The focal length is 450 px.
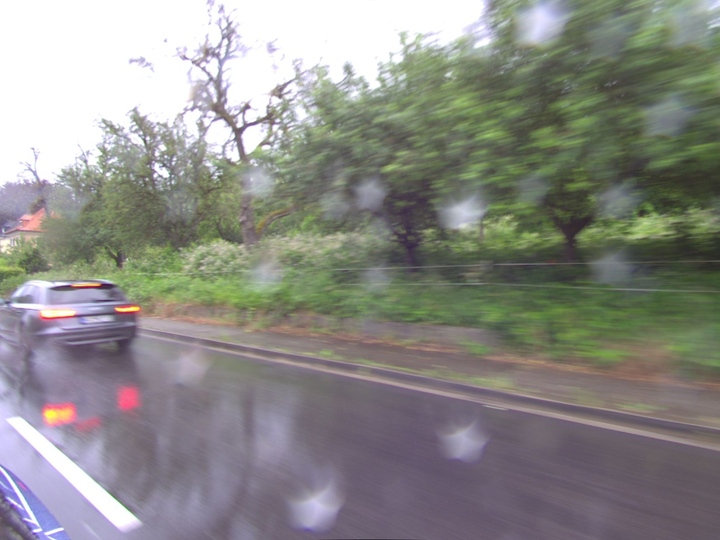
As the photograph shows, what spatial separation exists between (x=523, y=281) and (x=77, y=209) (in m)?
27.8

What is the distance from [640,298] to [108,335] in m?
8.56

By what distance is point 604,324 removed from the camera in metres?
6.04

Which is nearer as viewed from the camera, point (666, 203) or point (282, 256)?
point (666, 203)

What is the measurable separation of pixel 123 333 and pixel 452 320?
571cm

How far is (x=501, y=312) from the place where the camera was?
709 centimetres

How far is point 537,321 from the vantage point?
7199 millimetres

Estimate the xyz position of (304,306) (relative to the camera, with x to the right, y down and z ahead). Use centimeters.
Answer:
(-128, 83, 1049)

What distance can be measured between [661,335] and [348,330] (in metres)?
5.52

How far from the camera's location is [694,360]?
5.19 m

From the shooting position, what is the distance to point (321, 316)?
9.82 meters

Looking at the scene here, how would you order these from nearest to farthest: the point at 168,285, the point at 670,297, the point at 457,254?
the point at 670,297, the point at 457,254, the point at 168,285

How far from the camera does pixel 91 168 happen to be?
1096 inches

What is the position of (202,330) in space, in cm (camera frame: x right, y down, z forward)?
(-400, 149, 1153)

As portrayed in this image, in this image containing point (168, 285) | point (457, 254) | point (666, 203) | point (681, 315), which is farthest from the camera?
point (168, 285)

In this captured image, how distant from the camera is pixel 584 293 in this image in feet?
23.8

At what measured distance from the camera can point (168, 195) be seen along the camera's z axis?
22005 mm

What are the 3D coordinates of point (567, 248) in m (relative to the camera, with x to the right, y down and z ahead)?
(5.01, -0.50, 10.66)

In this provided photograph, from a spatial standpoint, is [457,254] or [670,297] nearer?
[670,297]

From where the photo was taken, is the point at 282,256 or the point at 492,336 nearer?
the point at 492,336

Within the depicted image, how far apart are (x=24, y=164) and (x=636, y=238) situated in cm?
3449

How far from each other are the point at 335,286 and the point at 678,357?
725 centimetres

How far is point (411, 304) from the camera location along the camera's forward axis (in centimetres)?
856
